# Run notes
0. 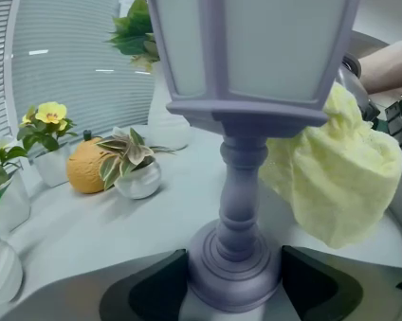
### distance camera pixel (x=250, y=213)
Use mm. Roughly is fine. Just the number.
59

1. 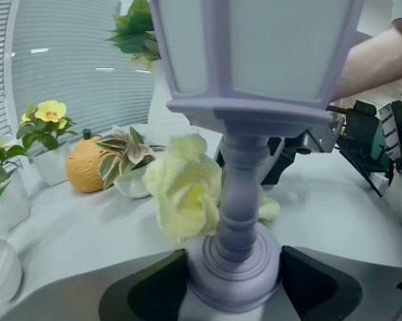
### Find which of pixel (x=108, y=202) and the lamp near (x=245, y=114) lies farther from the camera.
pixel (x=108, y=202)

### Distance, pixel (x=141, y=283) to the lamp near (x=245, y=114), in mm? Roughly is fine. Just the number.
70

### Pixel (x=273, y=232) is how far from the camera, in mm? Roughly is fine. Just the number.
114

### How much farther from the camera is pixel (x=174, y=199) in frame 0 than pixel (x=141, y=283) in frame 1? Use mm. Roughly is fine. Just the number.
136

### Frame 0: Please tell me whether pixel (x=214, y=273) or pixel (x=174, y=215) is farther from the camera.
pixel (x=174, y=215)

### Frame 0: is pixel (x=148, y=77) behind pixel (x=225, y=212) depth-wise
Yes.

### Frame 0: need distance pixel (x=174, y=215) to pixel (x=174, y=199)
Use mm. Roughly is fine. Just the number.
29

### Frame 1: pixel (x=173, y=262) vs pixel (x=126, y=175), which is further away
pixel (x=126, y=175)

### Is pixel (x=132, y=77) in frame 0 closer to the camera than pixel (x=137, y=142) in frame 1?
No.

